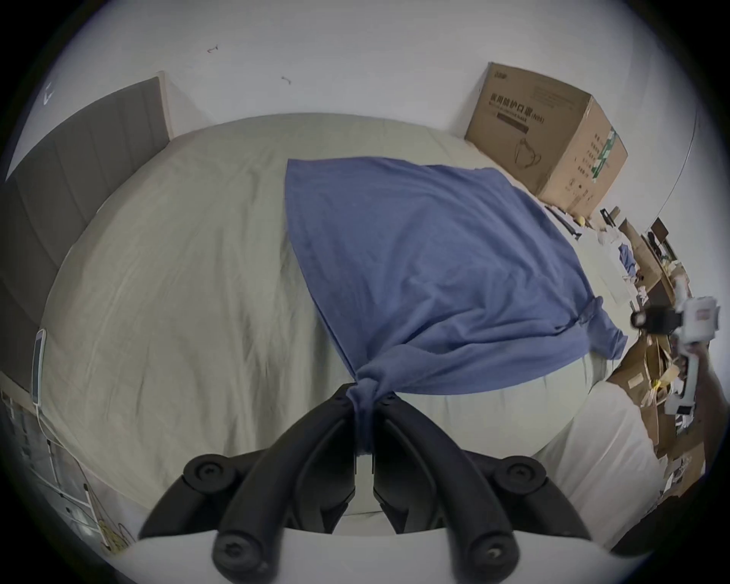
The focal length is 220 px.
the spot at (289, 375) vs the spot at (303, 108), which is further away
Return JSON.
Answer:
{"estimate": "spot at (303, 108)"}
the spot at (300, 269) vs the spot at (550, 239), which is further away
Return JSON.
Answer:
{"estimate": "spot at (550, 239)"}
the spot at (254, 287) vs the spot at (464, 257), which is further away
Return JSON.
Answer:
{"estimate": "spot at (464, 257)"}
